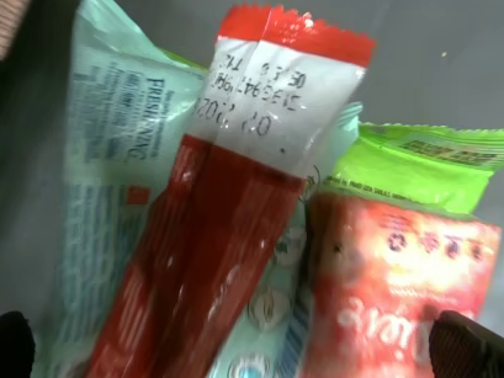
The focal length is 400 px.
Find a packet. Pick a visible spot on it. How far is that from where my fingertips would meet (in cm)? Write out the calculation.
Where the fingertips would meet: at (229, 332), depth: about 9.5 cm
Packet: at (271, 102), depth: about 8.4 cm
Ahead = object depth - fingertip depth = 8.4 - 9.5 = -1.1 cm
Right of the fingertips: about 0.9 cm
Down from the fingertips: about -5.2 cm
Straight-line distance = sqrt(ahead^2 + right^2 + down^2) = sqrt((-1.1)^2 + 0.9^2 + (-5.2)^2) = 5.4 cm
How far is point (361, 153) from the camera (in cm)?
12.2
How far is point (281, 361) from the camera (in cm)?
11.4
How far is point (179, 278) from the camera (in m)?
0.09
